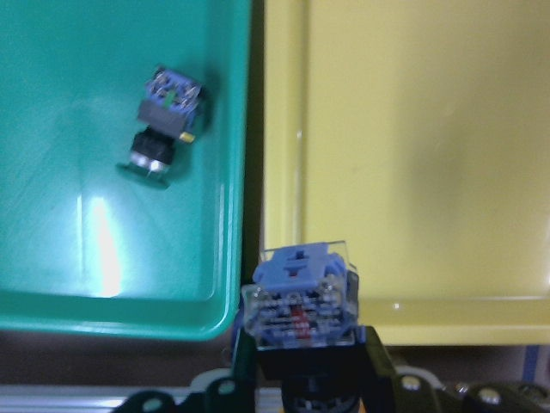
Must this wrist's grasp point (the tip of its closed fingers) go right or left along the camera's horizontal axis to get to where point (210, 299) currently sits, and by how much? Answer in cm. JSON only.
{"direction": "left", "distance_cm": 6.3}

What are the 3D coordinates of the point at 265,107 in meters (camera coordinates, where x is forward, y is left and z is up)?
(0.264, 0.008, 0.065)

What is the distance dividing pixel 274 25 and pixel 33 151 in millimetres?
202

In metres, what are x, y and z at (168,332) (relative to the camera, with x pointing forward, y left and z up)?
(0.295, 0.080, -0.093)

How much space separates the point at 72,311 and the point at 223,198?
14.6cm

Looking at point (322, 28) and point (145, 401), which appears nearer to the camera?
point (145, 401)

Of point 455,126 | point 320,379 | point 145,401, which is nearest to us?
point 145,401

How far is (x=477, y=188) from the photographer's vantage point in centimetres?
29.7

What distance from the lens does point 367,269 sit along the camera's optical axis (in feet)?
1.012

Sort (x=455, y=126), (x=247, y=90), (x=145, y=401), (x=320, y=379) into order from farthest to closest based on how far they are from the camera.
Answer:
(x=455, y=126) → (x=247, y=90) → (x=320, y=379) → (x=145, y=401)

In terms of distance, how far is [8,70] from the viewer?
0.292 meters

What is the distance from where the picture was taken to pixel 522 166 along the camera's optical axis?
29.4cm

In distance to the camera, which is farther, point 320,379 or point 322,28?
point 322,28

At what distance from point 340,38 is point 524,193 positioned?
17.8 centimetres

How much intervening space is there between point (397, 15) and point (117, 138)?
0.220 m

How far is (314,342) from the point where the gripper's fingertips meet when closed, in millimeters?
28

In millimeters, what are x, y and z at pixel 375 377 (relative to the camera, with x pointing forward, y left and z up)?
(120, -30, -51)

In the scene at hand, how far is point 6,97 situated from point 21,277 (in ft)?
0.455

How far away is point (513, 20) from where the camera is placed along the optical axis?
278mm

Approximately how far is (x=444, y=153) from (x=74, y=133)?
275mm

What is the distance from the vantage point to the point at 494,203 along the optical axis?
0.299m

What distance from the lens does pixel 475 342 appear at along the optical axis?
286mm

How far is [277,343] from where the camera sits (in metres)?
0.137

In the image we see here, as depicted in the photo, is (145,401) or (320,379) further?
(320,379)

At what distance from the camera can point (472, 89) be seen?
286 mm

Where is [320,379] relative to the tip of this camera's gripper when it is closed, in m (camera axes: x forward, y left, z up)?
(-0.023, -0.003, -0.002)

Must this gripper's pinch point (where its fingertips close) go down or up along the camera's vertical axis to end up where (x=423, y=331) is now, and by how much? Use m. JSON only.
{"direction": "down", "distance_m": 0.032}
